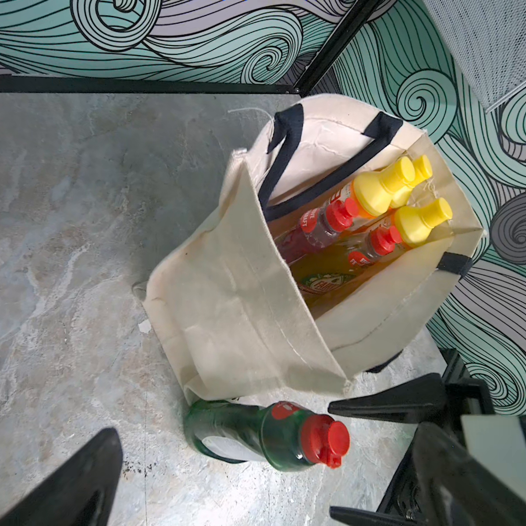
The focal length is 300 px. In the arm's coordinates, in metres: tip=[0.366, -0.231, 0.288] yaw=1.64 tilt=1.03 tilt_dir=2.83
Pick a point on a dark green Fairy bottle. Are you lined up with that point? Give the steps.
Dark green Fairy bottle: at (289, 437)
Spot straight below the gripper: (126, 425)
Gap right in the picture ≈ 0.089 m
Gap up in the picture ≈ -0.006 m
Picture right, in the arm's axes = (cos(yaw), sin(yaw)) = (cos(1.64), sin(1.64)) = (-0.069, 0.998)
Picture up, in the arm's axes = (-sin(yaw), cos(yaw)) = (-0.998, -0.069)
Move = gap right × picture right + gap up × picture up = 0.089 × (-0.069, 0.998) + (-0.006) × (-0.998, -0.069) = (0.000, 0.089) m
Target = tip + move = (0.366, -0.231) + (0.000, 0.089) = (0.366, -0.142) m
Length of the move = √(0.000² + 0.089²) = 0.089 m
Lined up (within 0.02 m)? 0.089 ≥ 0.02, so no
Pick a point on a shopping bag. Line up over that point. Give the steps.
Shopping bag: at (245, 340)
Spot straight below the gripper: (126, 425)
Gap right in the picture ≈ 0.048 m
Gap up in the picture ≈ 0.056 m
Picture right, in the arm's axes = (cos(yaw), sin(yaw)) = (cos(1.64), sin(1.64)) = (-0.069, 0.998)
Picture up, in the arm's axes = (-sin(yaw), cos(yaw)) = (-0.998, -0.069)
Move = gap right × picture right + gap up × picture up = 0.048 × (-0.069, 0.998) + 0.056 × (-0.998, -0.069) = (-0.059, 0.044) m
Target = tip + move = (0.366, -0.231) + (-0.059, 0.044) = (0.307, -0.187) m
Length of the move = √((-0.059)² + 0.044²) = 0.074 m
Already lined up (within 0.02 m)? 0.074 ≥ 0.02, so no
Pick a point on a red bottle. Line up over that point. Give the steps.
Red bottle: at (321, 225)
Spot straight below the gripper: (126, 425)
Gap right in the picture ≈ 0.137 m
Gap up in the picture ≈ 0.184 m
Picture right, in the arm's axes = (cos(yaw), sin(yaw)) = (cos(1.64), sin(1.64)) = (-0.069, 0.998)
Picture up, in the arm's axes = (-sin(yaw), cos(yaw)) = (-0.998, -0.069)
Move = gap right × picture right + gap up × picture up = 0.137 × (-0.069, 0.998) + 0.184 × (-0.998, -0.069) = (-0.193, 0.124) m
Target = tip + move = (0.366, -0.231) + (-0.193, 0.124) = (0.173, -0.107) m
Length of the move = √((-0.193)² + 0.124²) = 0.229 m
Already lined up (within 0.02 m)? 0.229 ≥ 0.02, so no
